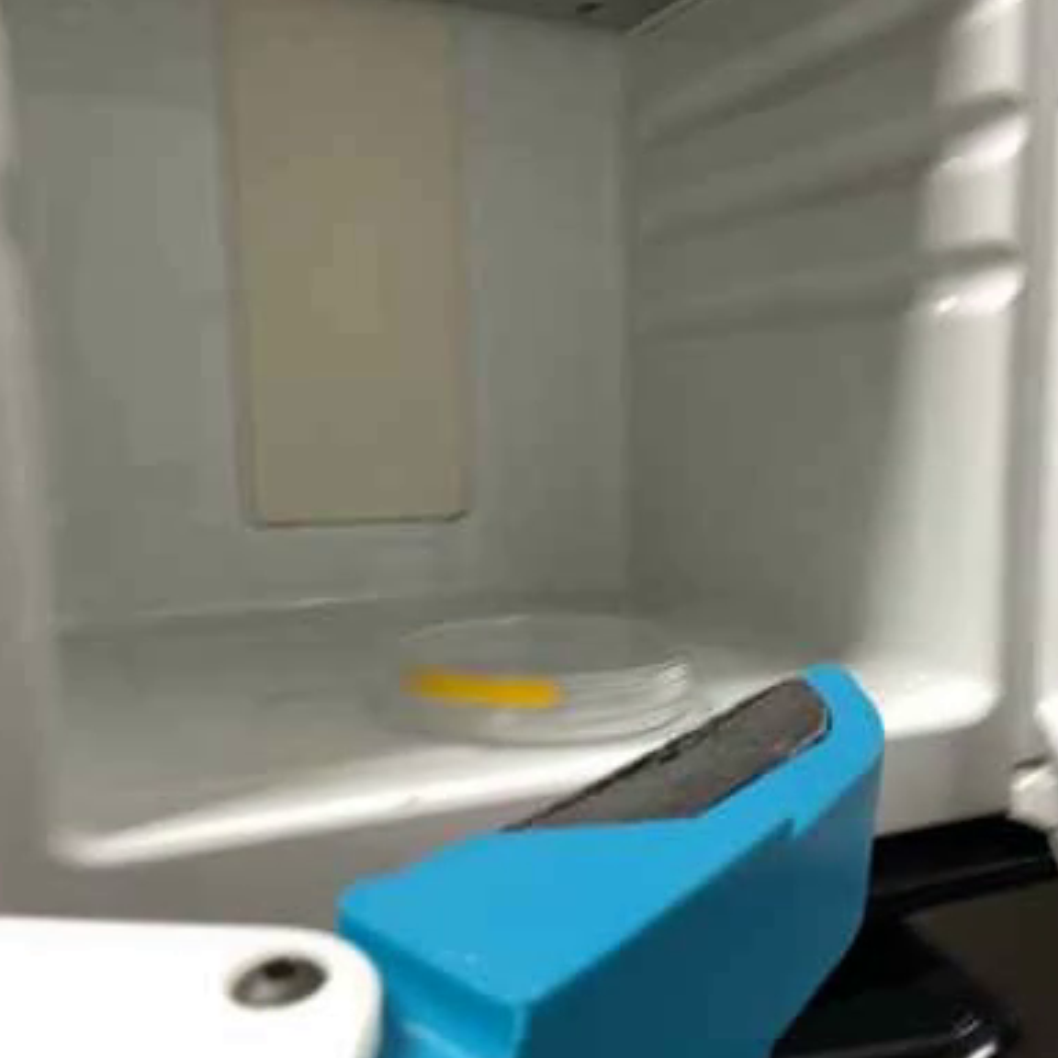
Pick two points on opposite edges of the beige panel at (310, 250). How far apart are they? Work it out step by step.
Actual span: about 9.5 cm
Edges: (229, 252), (460, 247)
Span in pixels = sqrt((460 - 229)^2 + (252 - 247)^2) = 231 px
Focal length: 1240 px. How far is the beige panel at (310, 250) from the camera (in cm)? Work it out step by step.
Distance = focal length * actual span / span in pixels = 1240 * 9.5 / 231 = 51.0 cm
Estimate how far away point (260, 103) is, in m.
0.507
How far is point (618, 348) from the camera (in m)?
0.581
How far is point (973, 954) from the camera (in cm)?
39.5
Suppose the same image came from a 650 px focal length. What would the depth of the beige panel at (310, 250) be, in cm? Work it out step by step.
Distance = focal length * actual span / span in pixels = 650 * 9.5 / 231 = 26.7 cm
